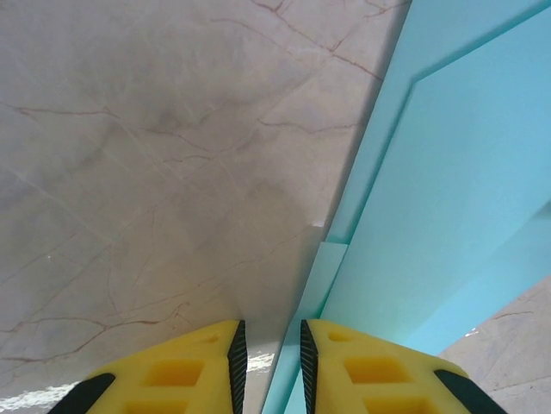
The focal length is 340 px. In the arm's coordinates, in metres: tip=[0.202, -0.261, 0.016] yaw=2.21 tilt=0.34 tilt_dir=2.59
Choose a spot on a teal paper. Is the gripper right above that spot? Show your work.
Teal paper: pixel (330, 254)
Going straight down, the gripper lands at: (270, 331)
Error right in the image ≈ 0.016 m
Error up in the image ≈ 0.022 m
Image right, in the arm's axes = (cos(yaw), sin(yaw)) = (cos(2.21), sin(2.21)) = (-0.597, 0.803)
Image up, in the arm's axes = (-sin(yaw), cos(yaw)) = (-0.803, -0.597)
Move = error right · image right + error up · image up = 0.016 · (-0.597, 0.803) + 0.022 · (-0.803, -0.597) = (-0.027, 0.000) m
Goal = tip + move = (0.202, -0.261) + (-0.027, 0.000) = (0.175, -0.261) m
Length of the move = √((-0.027)² + 0.000²) = 0.027 m
Lined up (within 0.02 m)? 0.027 ≥ 0.02, so no
